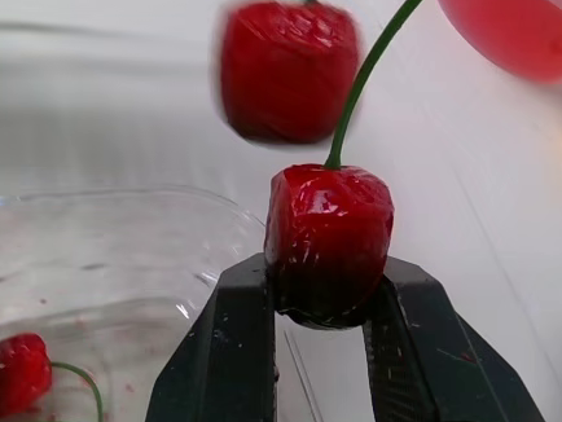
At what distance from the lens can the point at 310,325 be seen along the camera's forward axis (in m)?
0.087

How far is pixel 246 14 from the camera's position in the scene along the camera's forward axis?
0.082 meters

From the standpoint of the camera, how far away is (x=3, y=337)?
18.9 centimetres

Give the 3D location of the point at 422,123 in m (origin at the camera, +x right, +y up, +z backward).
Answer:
(0.099, 0.061, -0.363)

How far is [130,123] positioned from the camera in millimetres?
264

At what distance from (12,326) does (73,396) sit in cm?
3.6

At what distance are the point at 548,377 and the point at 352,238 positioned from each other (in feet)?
0.871

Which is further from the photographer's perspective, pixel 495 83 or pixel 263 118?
pixel 495 83

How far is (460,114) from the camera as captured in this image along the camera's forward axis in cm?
38.6

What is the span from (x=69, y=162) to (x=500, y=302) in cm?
25.3

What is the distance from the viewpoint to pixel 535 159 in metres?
0.392

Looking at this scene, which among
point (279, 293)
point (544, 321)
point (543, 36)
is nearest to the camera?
point (279, 293)

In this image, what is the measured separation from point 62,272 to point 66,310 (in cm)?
1.7

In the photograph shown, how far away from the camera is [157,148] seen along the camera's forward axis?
26.3cm

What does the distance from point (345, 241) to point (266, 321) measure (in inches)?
0.74

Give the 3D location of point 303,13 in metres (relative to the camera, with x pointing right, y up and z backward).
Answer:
(0.004, 0.032, -0.082)

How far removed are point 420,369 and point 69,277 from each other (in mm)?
182

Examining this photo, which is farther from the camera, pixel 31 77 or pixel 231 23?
pixel 31 77

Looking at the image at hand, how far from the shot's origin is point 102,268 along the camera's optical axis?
0.218 metres

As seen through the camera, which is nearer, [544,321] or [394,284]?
[394,284]

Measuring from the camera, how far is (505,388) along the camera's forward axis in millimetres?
63

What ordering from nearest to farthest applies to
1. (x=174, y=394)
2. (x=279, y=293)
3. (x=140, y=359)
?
(x=174, y=394), (x=279, y=293), (x=140, y=359)

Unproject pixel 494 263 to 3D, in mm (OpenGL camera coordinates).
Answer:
(133, -33, -319)
